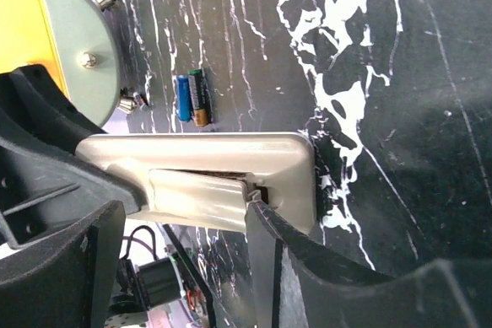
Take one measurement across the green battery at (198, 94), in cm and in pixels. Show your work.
Actual size ≈ 4.2 cm
Endpoints: (196, 69), (202, 126)
Size in pixels = √((202 - 196)² + (126 - 69)²) = 57 px
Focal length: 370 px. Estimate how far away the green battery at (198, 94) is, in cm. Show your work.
Depth = focal length × actual size / size in pixels = 370 × 4.2 / 57 = 27.3 cm
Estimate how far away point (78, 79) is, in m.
0.497
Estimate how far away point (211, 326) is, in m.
0.449
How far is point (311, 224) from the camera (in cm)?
17.2
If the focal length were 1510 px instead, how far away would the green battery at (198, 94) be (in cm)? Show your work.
Depth = focal length × actual size / size in pixels = 1510 × 4.2 / 57 = 111.3 cm
